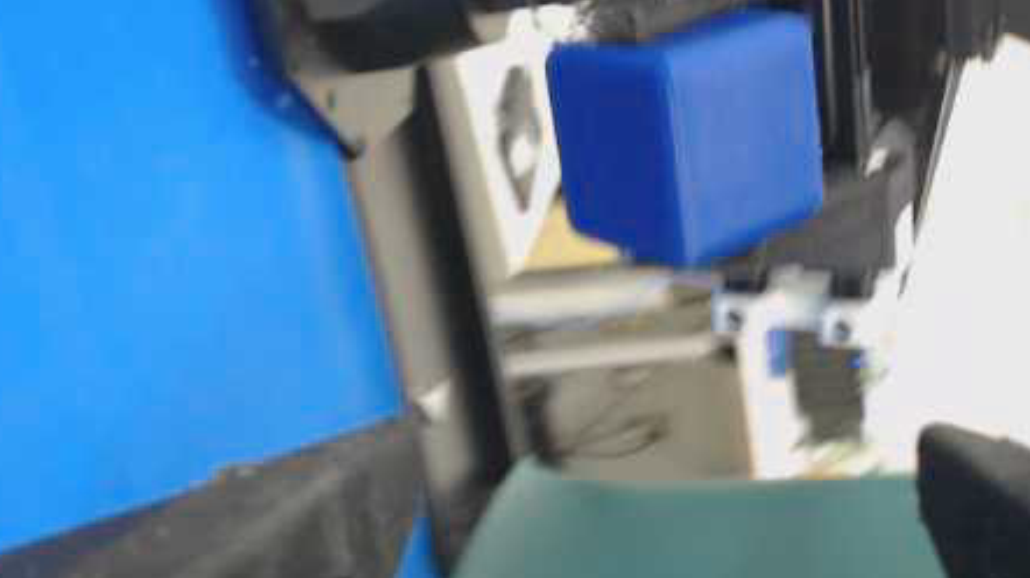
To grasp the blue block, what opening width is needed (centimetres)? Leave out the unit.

5.1

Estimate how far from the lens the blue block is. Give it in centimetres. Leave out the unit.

27.3

